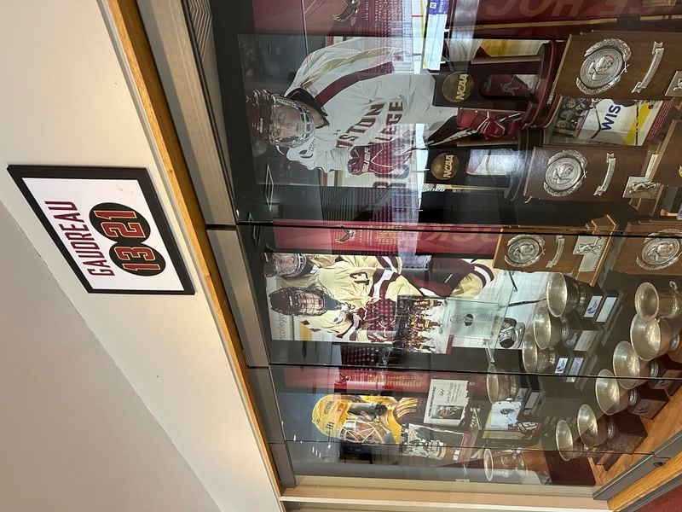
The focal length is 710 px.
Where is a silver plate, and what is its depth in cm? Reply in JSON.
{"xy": [603, 66], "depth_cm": 172.6}
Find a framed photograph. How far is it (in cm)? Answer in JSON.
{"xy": [106, 227], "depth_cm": 188.8}
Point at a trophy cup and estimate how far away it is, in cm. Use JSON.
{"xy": [627, 398], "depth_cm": 269.9}
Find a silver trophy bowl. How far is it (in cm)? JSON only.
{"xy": [610, 393], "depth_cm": 272.0}
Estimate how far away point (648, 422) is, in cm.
284.6
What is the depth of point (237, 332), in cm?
232.4
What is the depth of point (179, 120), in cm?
174.9
